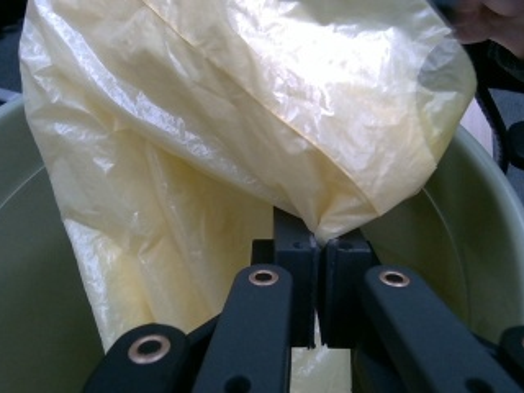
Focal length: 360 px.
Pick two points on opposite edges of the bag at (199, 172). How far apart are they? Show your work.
Actual span ≈ 10.8 cm
Edges: (48, 172), (431, 172)
Span in pixels = 431 − 48 = 383 px
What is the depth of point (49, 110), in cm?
10.1
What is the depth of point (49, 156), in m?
0.10
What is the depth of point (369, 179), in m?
0.09
